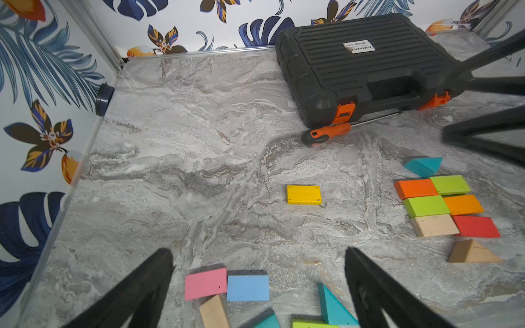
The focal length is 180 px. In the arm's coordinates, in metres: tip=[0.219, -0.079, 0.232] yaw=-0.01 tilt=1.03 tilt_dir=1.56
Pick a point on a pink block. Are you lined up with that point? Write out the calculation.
Pink block: at (208, 283)
Where the gripper would land if lowered vertically: (259, 272)
Gap right in the picture ≈ -0.075 m
Gap up in the picture ≈ -0.013 m
Picture right, in the arm's axes = (cos(yaw), sin(yaw)) = (cos(-0.01), sin(-0.01)) = (1.000, -0.010)
Picture up, in the arm's axes = (-sin(yaw), cos(yaw)) = (0.010, 1.000)
Move = gap right × picture right + gap up × picture up = -0.075 × (1.000, -0.010) + (-0.013) × (0.010, 1.000) = (-0.075, -0.012) m
Target = tip + move = (0.219, -0.079) + (-0.075, -0.012) = (0.144, -0.091) m
Distance to move = √((-0.075)² + (-0.012)²) = 0.076 m
Lined up (within 0.02 m)? 0.076 ≥ 0.02, so no
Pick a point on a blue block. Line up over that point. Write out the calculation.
Blue block: at (247, 287)
Where the gripper would land if lowered vertically: (259, 272)
Gap right in the picture ≈ -0.018 m
Gap up in the picture ≈ -0.017 m
Picture right, in the arm's axes = (cos(yaw), sin(yaw)) = (cos(-0.01), sin(-0.01)) = (1.000, -0.010)
Picture up, in the arm's axes = (-sin(yaw), cos(yaw)) = (0.010, 1.000)
Move = gap right × picture right + gap up × picture up = -0.018 × (1.000, -0.010) + (-0.017) × (0.010, 1.000) = (-0.018, -0.017) m
Target = tip + move = (0.219, -0.079) + (-0.018, -0.017) = (0.201, -0.096) m
Distance to move = √((-0.018)² + (-0.017)²) = 0.025 m
Lined up before the move (within 0.02 m)? 0.025 ≥ 0.02, so no
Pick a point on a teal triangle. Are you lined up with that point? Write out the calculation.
Teal triangle: at (423, 166)
Where the gripper would land if lowered vertically: (259, 272)
Gap right in the picture ≈ 0.303 m
Gap up in the picture ≈ 0.154 m
Picture right, in the arm's axes = (cos(yaw), sin(yaw)) = (cos(-0.01), sin(-0.01)) = (1.000, -0.010)
Picture up, in the arm's axes = (-sin(yaw), cos(yaw)) = (0.010, 1.000)
Move = gap right × picture right + gap up × picture up = 0.303 × (1.000, -0.010) + 0.154 × (0.010, 1.000) = (0.305, 0.151) m
Target = tip + move = (0.219, -0.079) + (0.305, 0.151) = (0.524, 0.072) m
Distance to move = √(0.305² + 0.151²) = 0.340 m
Lined up (within 0.02 m)? 0.340 ≥ 0.02, so no
